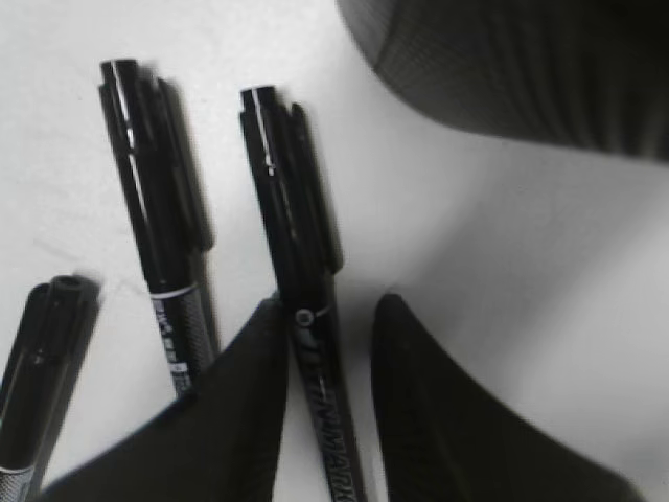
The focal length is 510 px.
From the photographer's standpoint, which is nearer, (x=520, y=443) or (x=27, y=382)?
(x=520, y=443)

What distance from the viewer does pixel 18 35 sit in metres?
0.096

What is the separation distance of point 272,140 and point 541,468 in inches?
2.65

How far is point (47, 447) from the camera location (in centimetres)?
11.9

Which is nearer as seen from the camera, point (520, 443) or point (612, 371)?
point (520, 443)

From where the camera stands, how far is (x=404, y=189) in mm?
100

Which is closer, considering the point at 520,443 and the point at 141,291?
the point at 520,443

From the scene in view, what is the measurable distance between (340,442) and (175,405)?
0.046 m

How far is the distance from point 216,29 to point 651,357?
0.353 ft

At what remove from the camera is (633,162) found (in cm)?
9.7

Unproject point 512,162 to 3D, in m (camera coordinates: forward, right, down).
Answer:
(0.098, 0.034, -0.013)

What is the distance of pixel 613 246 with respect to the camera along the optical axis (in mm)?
101

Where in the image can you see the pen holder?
[524,62]

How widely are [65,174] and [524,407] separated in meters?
0.106

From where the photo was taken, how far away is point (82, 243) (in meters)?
0.105

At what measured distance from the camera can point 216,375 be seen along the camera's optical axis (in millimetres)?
84

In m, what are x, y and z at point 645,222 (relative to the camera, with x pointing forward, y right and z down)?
(0.100, 0.059, -0.002)

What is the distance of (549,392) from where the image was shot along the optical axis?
0.358 ft
